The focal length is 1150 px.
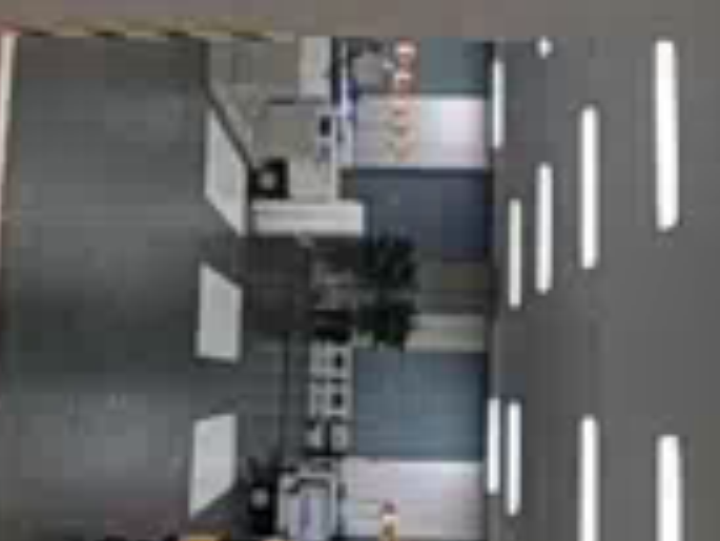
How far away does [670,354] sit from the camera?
661.7 cm

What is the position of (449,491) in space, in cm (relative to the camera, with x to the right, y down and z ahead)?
(101.8, 255.0, 1352.1)

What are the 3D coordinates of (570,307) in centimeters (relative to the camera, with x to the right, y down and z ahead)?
(175.6, 29.7, 974.7)

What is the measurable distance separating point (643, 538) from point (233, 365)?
3.012 metres

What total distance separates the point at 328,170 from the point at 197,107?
2989 millimetres

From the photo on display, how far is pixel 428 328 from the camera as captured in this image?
1372.3cm

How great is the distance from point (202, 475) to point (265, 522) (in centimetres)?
260.8

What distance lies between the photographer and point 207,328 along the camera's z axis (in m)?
7.210

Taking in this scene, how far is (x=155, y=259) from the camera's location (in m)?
5.579

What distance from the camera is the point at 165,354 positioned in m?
5.851

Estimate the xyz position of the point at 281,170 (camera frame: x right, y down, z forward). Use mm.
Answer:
(-662, -833, 9393)

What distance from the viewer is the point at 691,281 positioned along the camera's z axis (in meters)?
6.209

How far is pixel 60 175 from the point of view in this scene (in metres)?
3.988

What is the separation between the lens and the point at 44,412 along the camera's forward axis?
393.1 cm

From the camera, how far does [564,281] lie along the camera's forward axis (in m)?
9.963

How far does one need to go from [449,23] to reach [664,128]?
4135 mm
